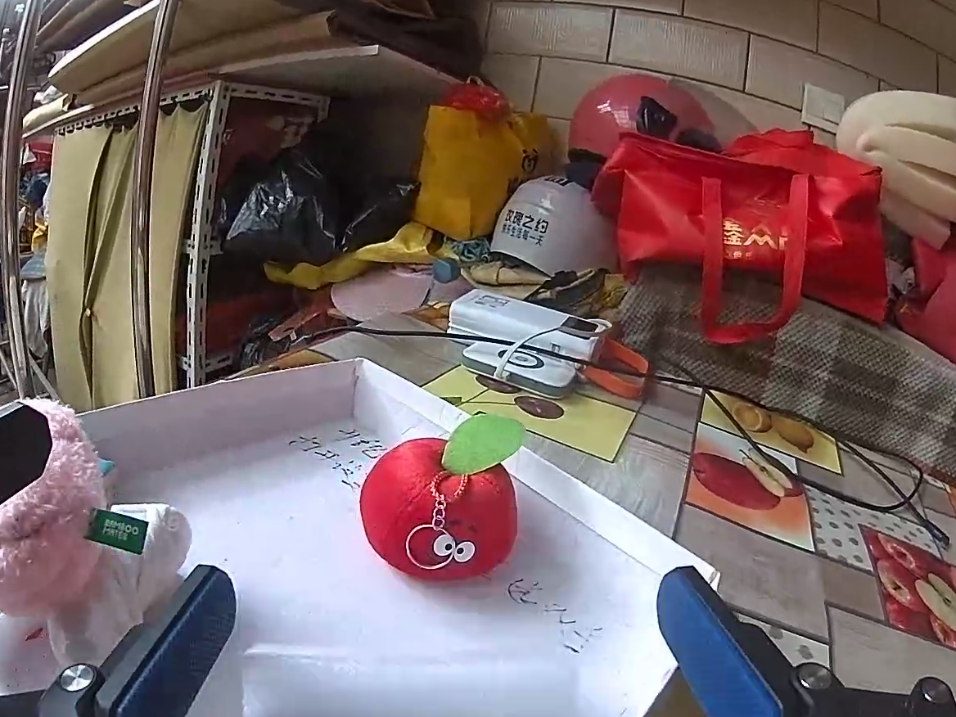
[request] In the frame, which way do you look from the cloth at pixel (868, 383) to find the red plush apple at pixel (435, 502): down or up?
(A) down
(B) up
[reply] A
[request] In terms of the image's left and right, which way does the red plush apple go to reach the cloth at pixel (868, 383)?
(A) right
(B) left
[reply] A
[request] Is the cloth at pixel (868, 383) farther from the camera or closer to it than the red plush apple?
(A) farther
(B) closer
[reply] A
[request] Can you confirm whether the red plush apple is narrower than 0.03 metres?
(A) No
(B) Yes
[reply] A
